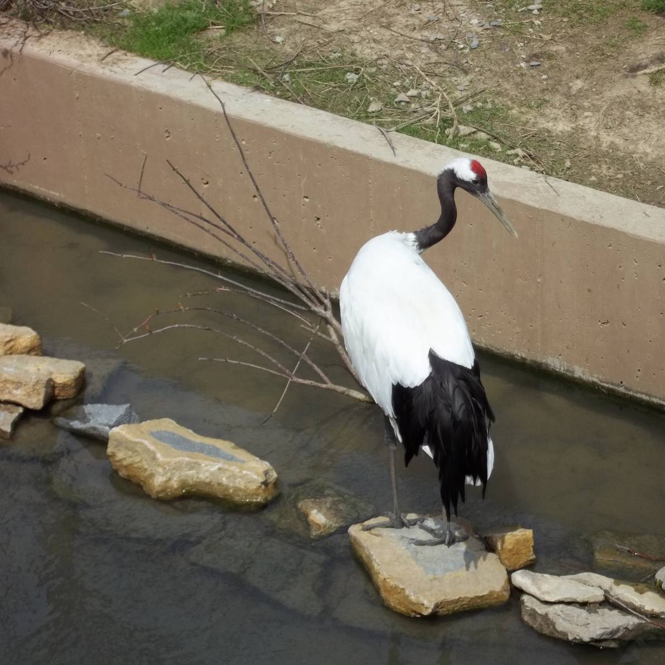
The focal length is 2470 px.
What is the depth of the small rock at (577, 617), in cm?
643.6
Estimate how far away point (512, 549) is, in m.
6.761
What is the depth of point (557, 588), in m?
6.444
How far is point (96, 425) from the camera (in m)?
7.355
